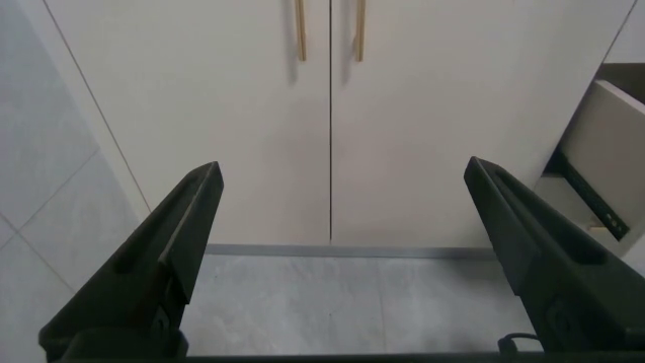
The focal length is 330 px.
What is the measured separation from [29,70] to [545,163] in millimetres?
848

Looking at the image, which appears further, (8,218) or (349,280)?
(349,280)

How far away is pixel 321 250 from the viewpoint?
0.852 m

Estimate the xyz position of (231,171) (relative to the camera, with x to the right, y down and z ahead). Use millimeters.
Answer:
(-174, -18, 629)

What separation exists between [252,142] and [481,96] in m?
0.387

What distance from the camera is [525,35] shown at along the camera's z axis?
1.481 ft

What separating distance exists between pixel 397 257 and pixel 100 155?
70.5 centimetres

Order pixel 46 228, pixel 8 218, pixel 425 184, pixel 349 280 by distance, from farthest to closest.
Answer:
pixel 349 280, pixel 425 184, pixel 46 228, pixel 8 218

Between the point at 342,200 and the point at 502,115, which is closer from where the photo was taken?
the point at 502,115

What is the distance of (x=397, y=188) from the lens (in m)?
0.643

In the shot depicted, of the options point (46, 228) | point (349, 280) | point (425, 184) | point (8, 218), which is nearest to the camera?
point (8, 218)

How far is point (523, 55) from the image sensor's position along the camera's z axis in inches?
18.47

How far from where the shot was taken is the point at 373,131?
56.2 cm

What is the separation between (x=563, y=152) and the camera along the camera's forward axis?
22.43 inches

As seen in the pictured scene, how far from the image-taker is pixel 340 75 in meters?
0.502

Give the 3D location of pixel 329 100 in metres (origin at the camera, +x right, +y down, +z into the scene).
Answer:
(0.012, -0.129, 0.531)

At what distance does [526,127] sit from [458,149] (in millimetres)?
112

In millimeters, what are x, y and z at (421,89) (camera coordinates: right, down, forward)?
(155, -142, 511)

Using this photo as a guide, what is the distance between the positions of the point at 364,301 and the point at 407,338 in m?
0.123

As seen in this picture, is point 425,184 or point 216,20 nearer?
point 216,20

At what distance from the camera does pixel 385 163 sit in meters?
0.606

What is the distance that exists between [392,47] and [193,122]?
34.6cm

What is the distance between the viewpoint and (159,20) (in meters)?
0.459
